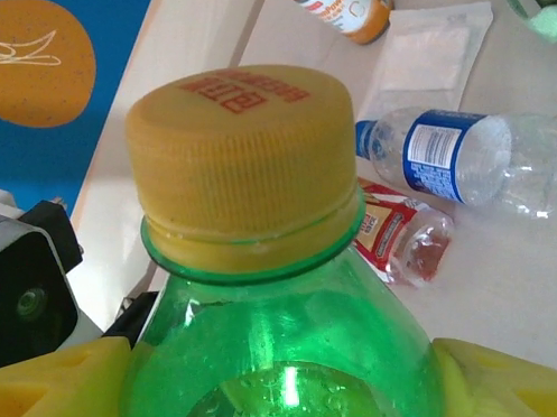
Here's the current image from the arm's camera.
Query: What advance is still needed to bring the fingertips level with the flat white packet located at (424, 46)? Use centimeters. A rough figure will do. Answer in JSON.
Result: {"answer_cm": 32}
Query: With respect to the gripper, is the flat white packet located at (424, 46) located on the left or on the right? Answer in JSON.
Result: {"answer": "right"}
